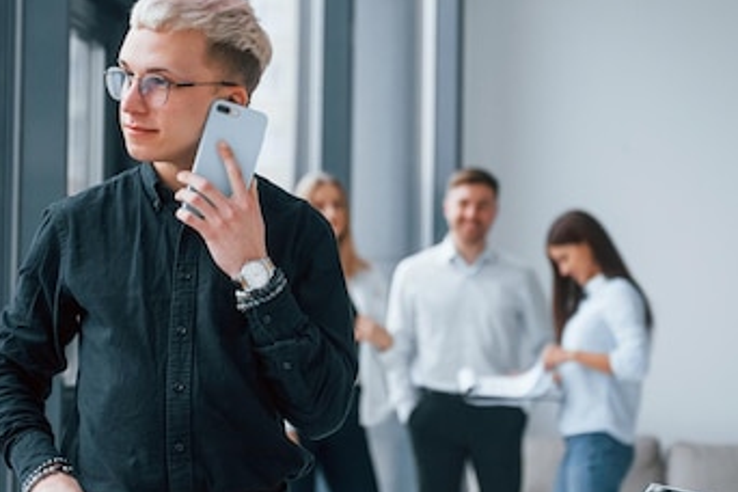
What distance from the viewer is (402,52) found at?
7500 millimetres

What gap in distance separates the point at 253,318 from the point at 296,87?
457cm

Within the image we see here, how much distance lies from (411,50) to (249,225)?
5.62 m

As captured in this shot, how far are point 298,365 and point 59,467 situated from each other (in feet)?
0.94

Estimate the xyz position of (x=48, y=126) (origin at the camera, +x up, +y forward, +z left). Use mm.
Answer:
(228, 3467, 610)

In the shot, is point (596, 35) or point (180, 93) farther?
point (596, 35)

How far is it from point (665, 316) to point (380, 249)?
4.46 feet

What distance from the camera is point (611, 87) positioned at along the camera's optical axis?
7886 mm

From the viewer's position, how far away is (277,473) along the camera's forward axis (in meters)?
2.09

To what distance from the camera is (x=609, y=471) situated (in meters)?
5.57

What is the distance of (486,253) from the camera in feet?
20.2

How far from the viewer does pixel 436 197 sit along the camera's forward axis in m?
7.69

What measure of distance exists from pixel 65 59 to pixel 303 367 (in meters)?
1.67

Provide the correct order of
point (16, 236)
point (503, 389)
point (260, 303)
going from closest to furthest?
1. point (260, 303)
2. point (16, 236)
3. point (503, 389)

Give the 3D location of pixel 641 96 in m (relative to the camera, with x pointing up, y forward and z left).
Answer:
(0.65, 7.87, -1.18)

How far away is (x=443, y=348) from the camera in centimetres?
602

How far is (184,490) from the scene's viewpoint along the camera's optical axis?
2.04 meters

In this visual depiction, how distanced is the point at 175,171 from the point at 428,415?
390cm

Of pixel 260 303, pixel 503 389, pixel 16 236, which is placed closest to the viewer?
pixel 260 303

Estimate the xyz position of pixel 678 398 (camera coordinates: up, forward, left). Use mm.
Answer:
(-648, 7780, -1319)

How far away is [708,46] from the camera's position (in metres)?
7.86

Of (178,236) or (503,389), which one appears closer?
(178,236)

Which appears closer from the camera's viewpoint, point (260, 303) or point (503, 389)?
point (260, 303)
